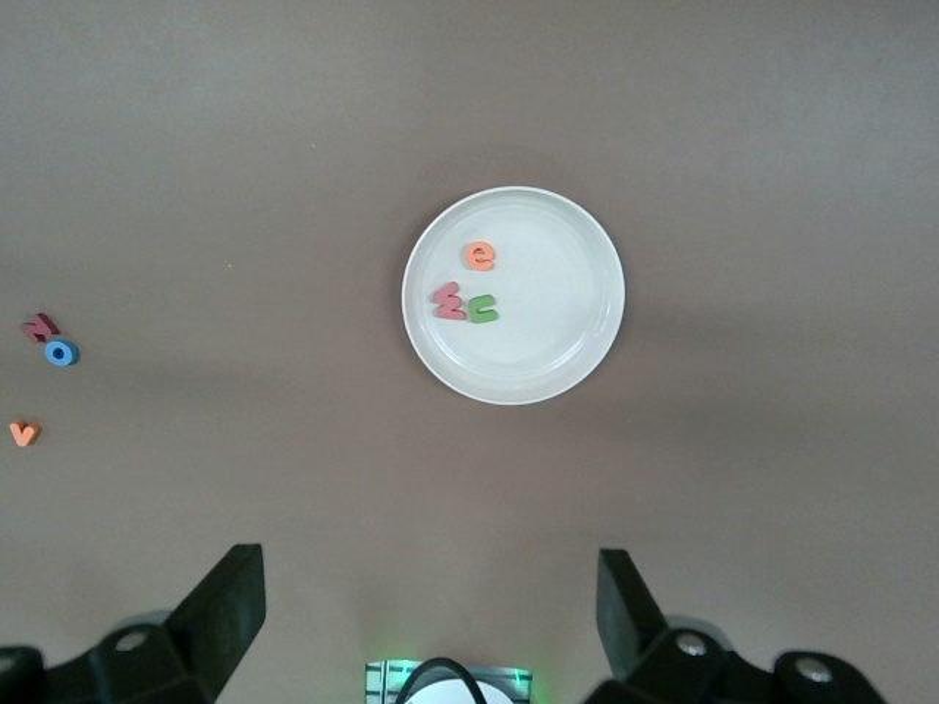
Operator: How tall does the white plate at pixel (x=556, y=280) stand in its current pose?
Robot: The white plate at pixel (x=556, y=280) rises 1.9 cm from the table.
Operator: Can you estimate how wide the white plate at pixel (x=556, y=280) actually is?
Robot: The estimated width of the white plate at pixel (x=556, y=280) is 19.7 cm.
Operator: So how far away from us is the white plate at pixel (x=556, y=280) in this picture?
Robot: Along the camera's viewing axis, the white plate at pixel (x=556, y=280) is 51.8 cm out.
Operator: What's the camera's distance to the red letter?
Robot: The z-distance from the camera to the red letter is 52.1 cm.
